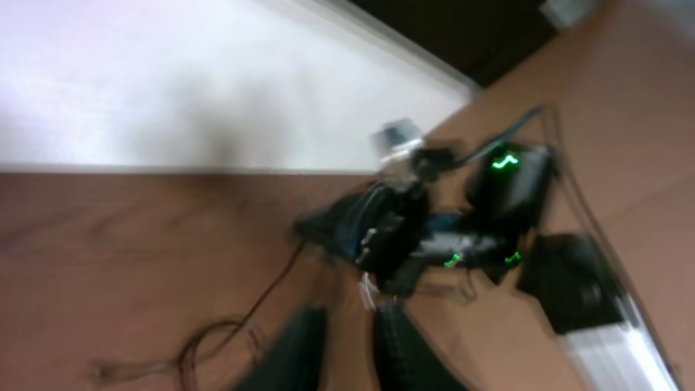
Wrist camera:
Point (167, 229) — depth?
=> 556 millimeters
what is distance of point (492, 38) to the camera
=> 811 millimeters
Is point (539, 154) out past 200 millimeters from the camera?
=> Yes
